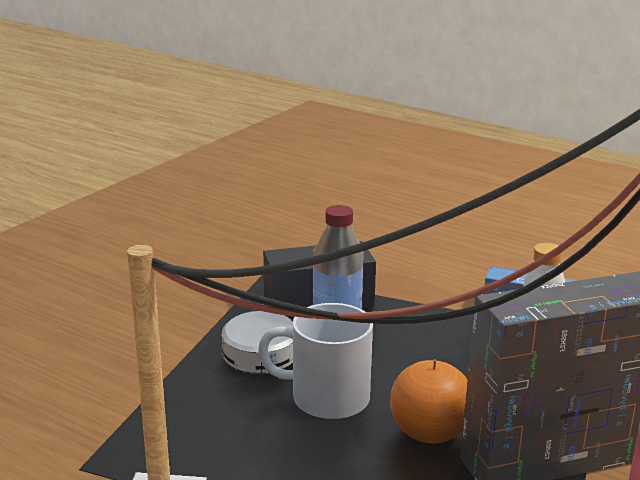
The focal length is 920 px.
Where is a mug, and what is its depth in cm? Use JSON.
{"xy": [326, 365], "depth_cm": 90.6}
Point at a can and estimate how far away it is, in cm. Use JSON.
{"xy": [248, 342], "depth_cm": 99.6}
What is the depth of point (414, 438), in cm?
88.5
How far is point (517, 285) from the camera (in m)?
1.109
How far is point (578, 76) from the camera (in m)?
3.488
